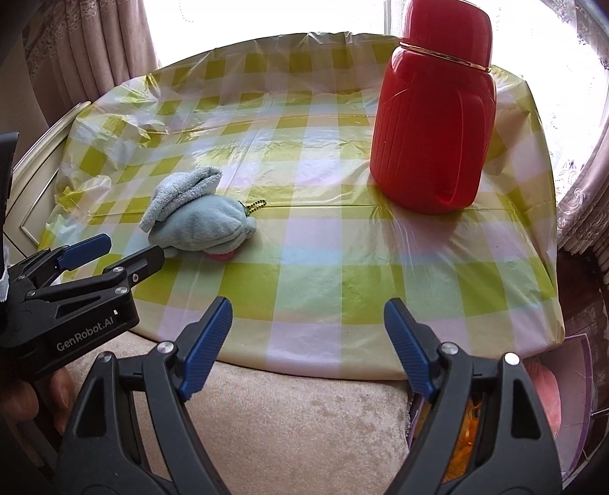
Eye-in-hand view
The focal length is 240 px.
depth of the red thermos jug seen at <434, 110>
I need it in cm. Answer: about 15.0 cm
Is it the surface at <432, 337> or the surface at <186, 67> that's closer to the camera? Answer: the surface at <432, 337>
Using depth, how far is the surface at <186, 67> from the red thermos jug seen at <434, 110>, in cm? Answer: about 63.7 cm
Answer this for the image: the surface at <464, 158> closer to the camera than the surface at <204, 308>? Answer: yep
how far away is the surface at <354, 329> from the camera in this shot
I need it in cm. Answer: about 17.9 cm
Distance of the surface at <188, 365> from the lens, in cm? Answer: about 6.8 cm
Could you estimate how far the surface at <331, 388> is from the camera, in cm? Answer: about 15.3 cm
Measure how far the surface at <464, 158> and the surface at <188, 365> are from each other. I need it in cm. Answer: about 20.7 cm
